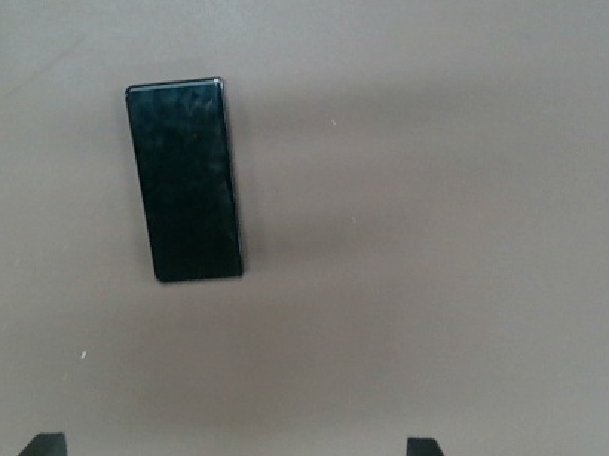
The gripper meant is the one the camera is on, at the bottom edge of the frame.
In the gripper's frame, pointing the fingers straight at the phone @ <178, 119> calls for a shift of 2.4 in to the left and 4.7 in up.
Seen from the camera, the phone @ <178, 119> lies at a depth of 16.7 in.
